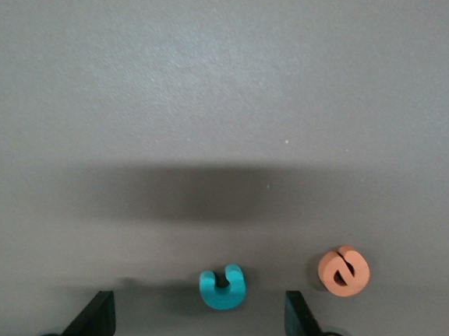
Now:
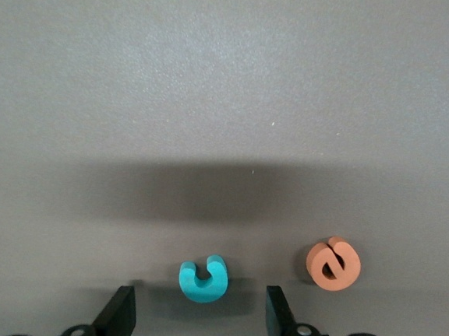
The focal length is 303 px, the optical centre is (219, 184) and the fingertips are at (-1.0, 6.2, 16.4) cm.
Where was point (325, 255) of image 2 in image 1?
[336, 263]
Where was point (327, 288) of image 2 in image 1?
[339, 294]
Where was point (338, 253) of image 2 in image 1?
[349, 261]
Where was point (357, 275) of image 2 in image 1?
[366, 282]
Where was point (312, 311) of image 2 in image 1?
[325, 315]
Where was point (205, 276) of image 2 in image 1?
[223, 284]
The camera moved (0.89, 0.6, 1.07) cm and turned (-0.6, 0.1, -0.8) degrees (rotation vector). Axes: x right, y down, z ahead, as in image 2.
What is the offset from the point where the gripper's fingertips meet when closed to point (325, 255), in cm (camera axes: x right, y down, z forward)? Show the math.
Match in image 1: (336, 263)
Lens distortion: small
Corrected for the turn = (336, 263) rotated by (0.6, -0.1, 0.8) degrees = (334, 261)
Parallax in x = 334 − 325 = 9 px, too small to triangulate
Estimated depth ≈ 15.0 cm
Right of the camera = (x − centre x) × depth ÷ focal length = (325 − 219) × 15.0 ÷ 303 = 5.2 cm
Down from the camera = (y − centre y) × depth ÷ focal length = (255 − 184) × 15.0 ÷ 303 = 3.5 cm
From the fingertips = (right, down, depth) − fingertips = (5.2, 3.5, 15.0) − (-1.0, 6.2, 16.4) = (6.2, -2.7, -1.4) cm
Would closing now pinch that exact spot? no
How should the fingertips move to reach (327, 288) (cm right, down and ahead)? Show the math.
Match in image 1: (339, 294)
Lens distortion: small
Corrected for the turn = (339, 294) rotated by (0.6, -0.1, 0.8) degrees = (336, 292)
Parallax in x = 336 − 327 = 9 px, too small to triangulate
Estimated depth ≈ 15.3 cm
Right of the camera = (x − centre x) × depth ÷ focal length = (327 − 219) × 15.3 ÷ 303 = 5.5 cm
Down from the camera = (y − centre y) × depth ÷ focal length = (288 − 184) × 15.3 ÷ 303 = 5.3 cm
From the fingertips = (right, down, depth) − fingertips = (5.5, 5.3, 15.3) − (-1.0, 6.2, 16.4) = (6.5, -0.9, -1.1) cm
Would closing now pinch that exact spot? no
